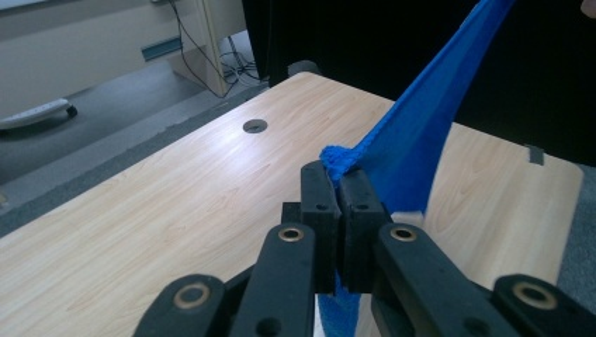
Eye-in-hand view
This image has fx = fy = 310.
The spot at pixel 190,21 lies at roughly 60.6 inches from the camera.
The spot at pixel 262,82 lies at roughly 77.7 inches from the camera.
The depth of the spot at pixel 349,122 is 23.8 inches.
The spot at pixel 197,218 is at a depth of 17.4 inches.
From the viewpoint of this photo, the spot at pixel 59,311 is 13.7 inches away.
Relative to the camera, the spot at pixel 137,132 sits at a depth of 63.5 inches.
